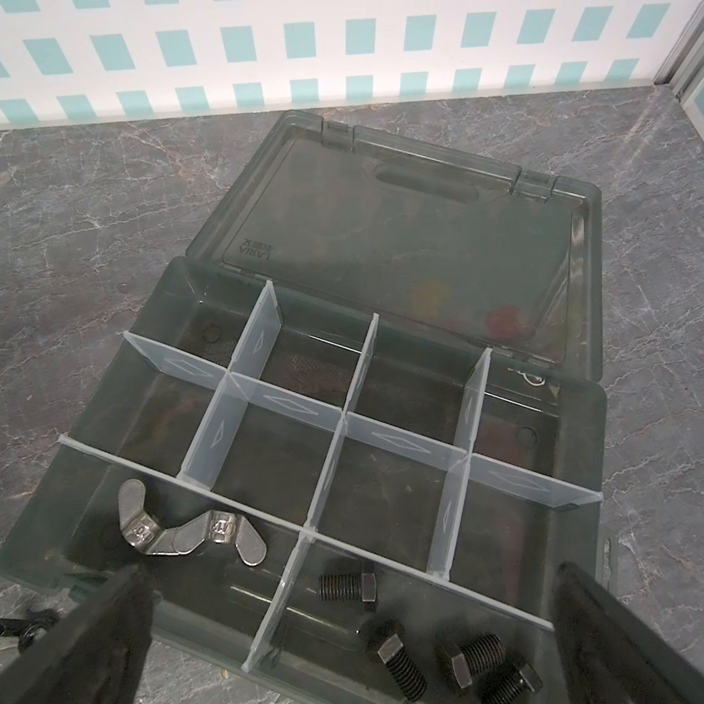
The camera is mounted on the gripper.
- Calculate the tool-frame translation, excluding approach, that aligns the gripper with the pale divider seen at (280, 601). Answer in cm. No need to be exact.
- 4 centimetres left, then 11 centimetres down
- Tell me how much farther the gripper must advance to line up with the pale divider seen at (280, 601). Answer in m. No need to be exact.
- Around 0.08 metres
